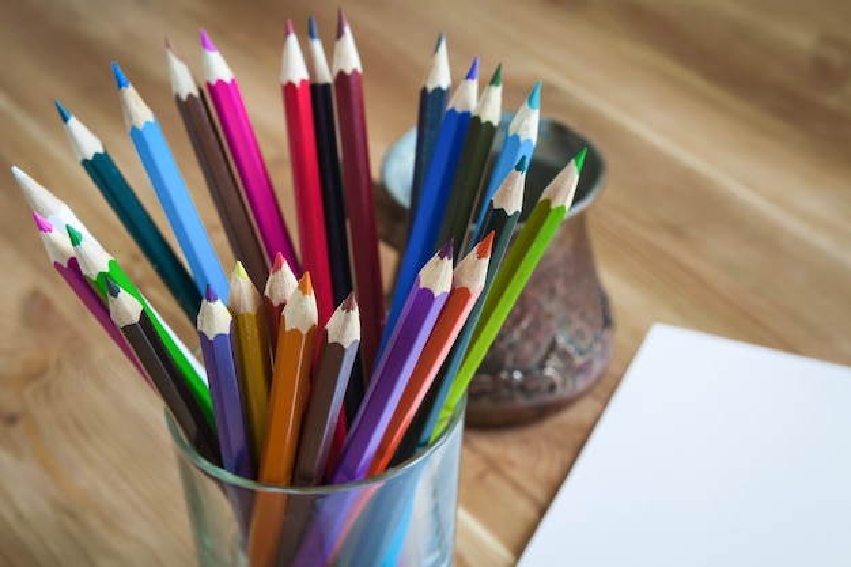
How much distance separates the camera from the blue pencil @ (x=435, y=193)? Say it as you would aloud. forty-four centimetres
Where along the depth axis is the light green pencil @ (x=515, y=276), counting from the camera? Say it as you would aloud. forty-one centimetres
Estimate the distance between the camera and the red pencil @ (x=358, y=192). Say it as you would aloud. forty-six centimetres
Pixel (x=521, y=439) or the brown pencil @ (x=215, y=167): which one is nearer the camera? the brown pencil @ (x=215, y=167)
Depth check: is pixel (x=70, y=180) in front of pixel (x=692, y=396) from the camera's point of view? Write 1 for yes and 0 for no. 0
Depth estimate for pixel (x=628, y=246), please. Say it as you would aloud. sixty-four centimetres
